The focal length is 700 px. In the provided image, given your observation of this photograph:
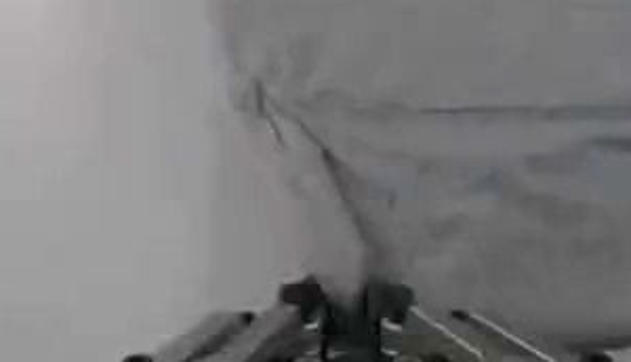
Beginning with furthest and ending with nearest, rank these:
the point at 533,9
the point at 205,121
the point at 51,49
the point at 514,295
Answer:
the point at 533,9 → the point at 51,49 → the point at 205,121 → the point at 514,295

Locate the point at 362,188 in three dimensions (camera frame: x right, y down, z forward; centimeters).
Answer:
(1.9, 0.3, 28.2)

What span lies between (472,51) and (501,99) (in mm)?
41

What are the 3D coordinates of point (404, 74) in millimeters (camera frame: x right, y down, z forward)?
(44, -53, 341)

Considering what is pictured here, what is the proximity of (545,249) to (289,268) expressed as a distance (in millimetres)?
92

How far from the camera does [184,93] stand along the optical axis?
0.327 metres

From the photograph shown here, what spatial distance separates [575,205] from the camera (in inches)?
11.00

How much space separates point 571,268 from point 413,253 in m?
0.055

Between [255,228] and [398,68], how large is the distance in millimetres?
122

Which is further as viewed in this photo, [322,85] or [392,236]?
[322,85]

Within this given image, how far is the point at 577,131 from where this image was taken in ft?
1.026

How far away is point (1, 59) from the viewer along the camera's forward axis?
34.0cm

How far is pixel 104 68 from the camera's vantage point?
13.36 inches

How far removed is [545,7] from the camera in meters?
0.393

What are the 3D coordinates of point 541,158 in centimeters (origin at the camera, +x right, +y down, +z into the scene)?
(9.6, -1.0, 29.7)

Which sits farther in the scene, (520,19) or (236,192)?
(520,19)

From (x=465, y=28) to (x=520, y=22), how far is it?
33 mm

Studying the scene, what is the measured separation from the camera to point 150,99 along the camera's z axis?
32.4 cm

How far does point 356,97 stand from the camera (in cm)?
32.5

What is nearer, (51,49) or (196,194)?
(196,194)

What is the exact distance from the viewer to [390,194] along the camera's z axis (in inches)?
11.03

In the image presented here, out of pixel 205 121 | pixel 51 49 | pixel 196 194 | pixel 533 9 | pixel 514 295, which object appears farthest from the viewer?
pixel 533 9

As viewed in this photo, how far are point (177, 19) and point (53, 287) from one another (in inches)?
6.95
